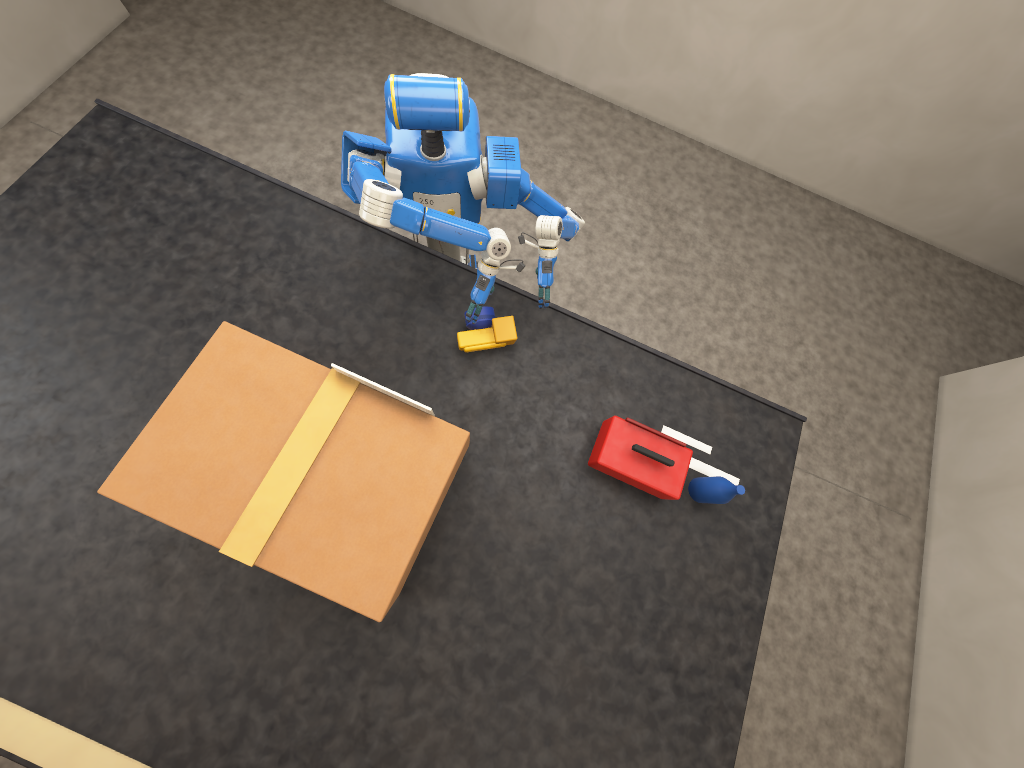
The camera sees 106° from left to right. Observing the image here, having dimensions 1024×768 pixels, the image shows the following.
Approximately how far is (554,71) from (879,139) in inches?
89.70

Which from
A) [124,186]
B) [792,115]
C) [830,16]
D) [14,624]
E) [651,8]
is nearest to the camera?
[14,624]

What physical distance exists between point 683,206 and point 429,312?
7.582 feet

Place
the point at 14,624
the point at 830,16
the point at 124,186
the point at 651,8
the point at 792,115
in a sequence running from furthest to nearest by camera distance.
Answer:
the point at 792,115, the point at 651,8, the point at 830,16, the point at 124,186, the point at 14,624

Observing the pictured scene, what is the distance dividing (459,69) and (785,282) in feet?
9.447

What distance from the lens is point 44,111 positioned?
2.465 meters

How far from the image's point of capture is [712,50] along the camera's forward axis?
8.166ft

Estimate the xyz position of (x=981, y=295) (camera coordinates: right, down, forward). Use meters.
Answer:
(3.538, -0.667, 2.925)

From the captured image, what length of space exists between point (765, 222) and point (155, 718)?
13.113 feet

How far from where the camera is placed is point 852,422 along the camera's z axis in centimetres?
251.5

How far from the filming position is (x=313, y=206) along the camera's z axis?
1.545 meters

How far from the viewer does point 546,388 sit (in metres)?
1.450

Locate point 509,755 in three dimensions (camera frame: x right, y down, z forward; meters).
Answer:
(-0.007, 1.087, 1.136)

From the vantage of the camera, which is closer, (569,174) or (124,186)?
(124,186)

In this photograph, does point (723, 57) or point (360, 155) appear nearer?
point (360, 155)

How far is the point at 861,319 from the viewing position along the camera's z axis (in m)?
2.742

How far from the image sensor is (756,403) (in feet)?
5.022

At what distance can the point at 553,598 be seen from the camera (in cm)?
126.1

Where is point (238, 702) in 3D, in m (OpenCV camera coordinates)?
(-0.774, 0.901, 1.099)

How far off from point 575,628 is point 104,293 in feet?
6.476

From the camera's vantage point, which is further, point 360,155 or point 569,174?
point 569,174

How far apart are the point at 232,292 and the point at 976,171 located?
427.1cm

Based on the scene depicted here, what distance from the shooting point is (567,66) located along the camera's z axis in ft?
9.587
